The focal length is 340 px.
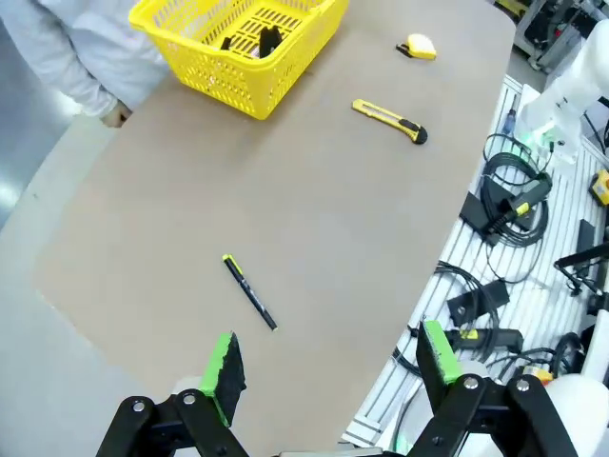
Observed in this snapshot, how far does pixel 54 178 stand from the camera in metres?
1.480

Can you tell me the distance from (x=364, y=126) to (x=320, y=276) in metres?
0.278

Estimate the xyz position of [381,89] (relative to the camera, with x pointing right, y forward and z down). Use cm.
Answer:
(13.4, 59.9, -30.0)

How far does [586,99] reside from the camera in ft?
1.849

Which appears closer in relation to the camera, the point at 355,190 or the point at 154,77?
the point at 355,190

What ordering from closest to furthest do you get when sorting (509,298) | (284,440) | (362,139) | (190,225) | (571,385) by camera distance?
1. (571,385)
2. (284,440)
3. (190,225)
4. (362,139)
5. (509,298)

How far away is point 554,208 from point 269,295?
0.755m

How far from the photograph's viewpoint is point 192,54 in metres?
0.419

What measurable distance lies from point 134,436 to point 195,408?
22 mm

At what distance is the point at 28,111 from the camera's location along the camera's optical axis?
1.522 metres

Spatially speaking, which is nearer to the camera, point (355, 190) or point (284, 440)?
point (284, 440)

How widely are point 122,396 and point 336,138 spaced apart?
4.631 feet

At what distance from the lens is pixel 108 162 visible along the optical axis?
0.526m

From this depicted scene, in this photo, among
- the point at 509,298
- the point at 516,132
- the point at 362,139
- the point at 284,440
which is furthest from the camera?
the point at 516,132

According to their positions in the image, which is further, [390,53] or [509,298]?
[509,298]

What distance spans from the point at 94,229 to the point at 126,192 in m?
0.084

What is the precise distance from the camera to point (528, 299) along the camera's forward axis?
0.692 metres

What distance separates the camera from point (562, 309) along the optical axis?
693 mm

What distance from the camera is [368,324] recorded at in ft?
1.657

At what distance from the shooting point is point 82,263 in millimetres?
487

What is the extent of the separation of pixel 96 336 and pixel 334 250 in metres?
0.409

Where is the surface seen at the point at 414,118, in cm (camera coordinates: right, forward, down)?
(19.3, 59.0, -23.8)

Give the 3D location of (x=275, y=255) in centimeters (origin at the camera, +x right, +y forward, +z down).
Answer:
(-5.3, 51.6, 1.4)
